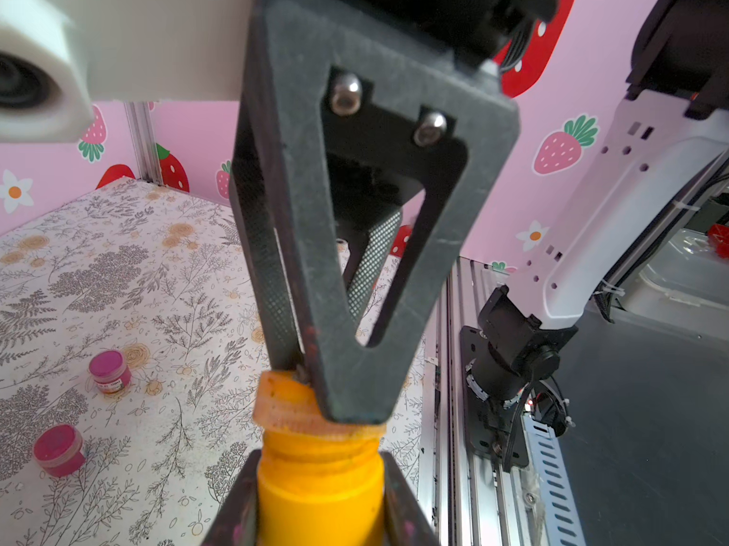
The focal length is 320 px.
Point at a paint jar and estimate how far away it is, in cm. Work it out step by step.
Location: (57, 455)
Opposite edges: (50, 428), (70, 473)
Size in the image = sqrt((70 - 50)^2 + (473 - 428)^2) = 49 px
Actual size ≈ 4.3 cm
Distance = focal length * actual size / size in the image = 320 * 4.3 / 49 = 28.1 cm
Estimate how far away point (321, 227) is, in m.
0.07
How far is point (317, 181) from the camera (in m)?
0.06
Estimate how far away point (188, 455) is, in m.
0.32
